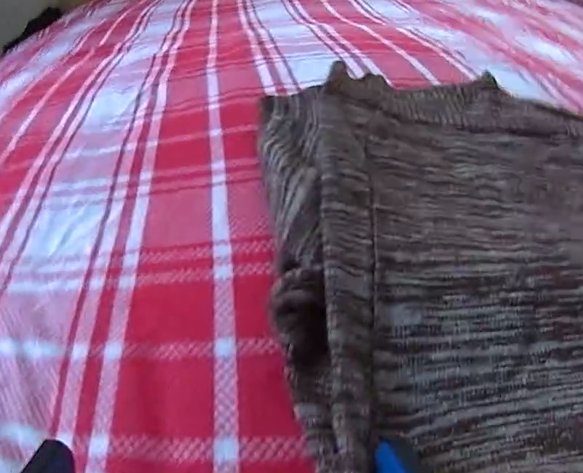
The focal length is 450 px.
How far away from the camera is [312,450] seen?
0.386 feet

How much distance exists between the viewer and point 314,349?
5.62 inches

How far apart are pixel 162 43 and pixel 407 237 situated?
0.43 metres

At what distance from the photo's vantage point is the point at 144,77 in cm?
38.4

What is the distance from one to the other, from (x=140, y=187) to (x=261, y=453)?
16.5 centimetres

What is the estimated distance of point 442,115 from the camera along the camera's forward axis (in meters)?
0.26

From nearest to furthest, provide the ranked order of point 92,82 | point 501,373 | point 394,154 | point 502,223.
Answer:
1. point 501,373
2. point 502,223
3. point 394,154
4. point 92,82

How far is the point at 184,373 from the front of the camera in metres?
0.14

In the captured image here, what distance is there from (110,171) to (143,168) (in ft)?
0.07

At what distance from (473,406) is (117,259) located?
0.16m

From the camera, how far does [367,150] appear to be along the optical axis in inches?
8.94

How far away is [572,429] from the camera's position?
0.389 ft

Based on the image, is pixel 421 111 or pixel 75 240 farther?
pixel 421 111

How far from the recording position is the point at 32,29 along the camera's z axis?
129.4cm

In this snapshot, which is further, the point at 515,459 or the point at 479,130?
the point at 479,130

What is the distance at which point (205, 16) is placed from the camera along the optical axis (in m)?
0.60

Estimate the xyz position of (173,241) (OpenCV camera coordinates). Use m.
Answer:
(-0.053, 0.002, 0.197)

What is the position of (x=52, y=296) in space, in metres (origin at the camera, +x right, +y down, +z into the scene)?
(-0.105, 0.023, 0.175)

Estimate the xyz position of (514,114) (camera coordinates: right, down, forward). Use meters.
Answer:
(0.147, -0.086, 0.262)

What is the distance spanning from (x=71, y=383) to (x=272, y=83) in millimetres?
272

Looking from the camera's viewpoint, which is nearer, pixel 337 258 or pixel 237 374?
pixel 237 374

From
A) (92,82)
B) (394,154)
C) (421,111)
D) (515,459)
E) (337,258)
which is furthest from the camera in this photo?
(92,82)

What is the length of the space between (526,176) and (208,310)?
0.18 m
